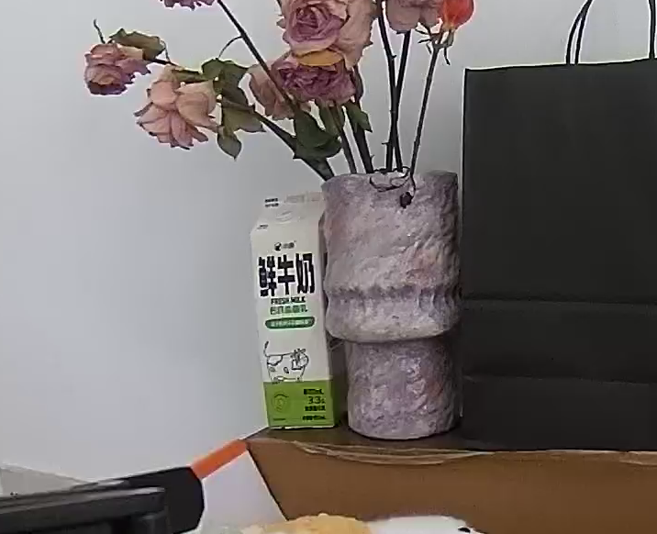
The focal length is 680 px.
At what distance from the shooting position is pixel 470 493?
0.344 meters

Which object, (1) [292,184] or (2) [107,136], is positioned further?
(2) [107,136]

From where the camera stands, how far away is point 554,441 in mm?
516

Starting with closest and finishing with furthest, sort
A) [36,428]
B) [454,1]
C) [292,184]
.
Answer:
1. [454,1]
2. [292,184]
3. [36,428]

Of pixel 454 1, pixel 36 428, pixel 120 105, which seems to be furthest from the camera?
pixel 36 428

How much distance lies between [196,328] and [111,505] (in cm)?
75.5

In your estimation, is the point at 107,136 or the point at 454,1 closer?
the point at 454,1

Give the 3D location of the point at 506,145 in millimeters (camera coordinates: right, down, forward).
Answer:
(140, -102, 540)

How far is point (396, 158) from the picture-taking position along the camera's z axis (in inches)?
22.80

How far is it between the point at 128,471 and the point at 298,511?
66.1 cm

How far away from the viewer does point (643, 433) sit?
1.569ft

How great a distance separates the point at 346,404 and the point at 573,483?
15.21 inches

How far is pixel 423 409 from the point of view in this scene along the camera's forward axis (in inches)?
23.72

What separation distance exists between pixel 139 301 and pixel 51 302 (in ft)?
0.700

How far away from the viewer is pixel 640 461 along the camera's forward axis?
0.306 m

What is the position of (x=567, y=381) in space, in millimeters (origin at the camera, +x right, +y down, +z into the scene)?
(188, 88, 510)

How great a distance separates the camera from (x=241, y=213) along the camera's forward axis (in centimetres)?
81.3

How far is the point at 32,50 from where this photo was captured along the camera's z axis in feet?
3.373

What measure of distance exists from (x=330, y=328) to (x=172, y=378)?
358mm

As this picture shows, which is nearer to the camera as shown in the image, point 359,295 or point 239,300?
point 359,295

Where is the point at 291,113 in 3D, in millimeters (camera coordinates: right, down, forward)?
(-39, -146, 637)

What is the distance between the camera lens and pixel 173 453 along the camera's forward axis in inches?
35.87

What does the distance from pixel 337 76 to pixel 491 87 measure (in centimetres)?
12.9
